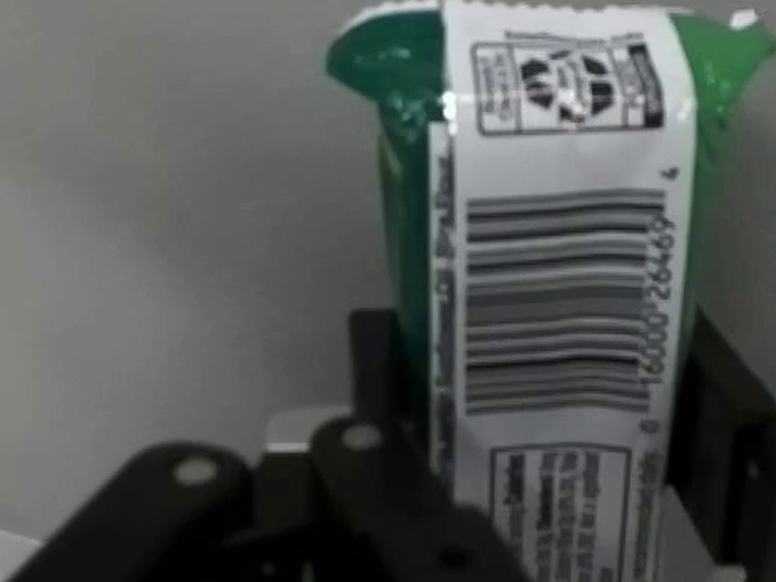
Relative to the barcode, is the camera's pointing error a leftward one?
yes

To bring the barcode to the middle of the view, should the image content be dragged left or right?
left

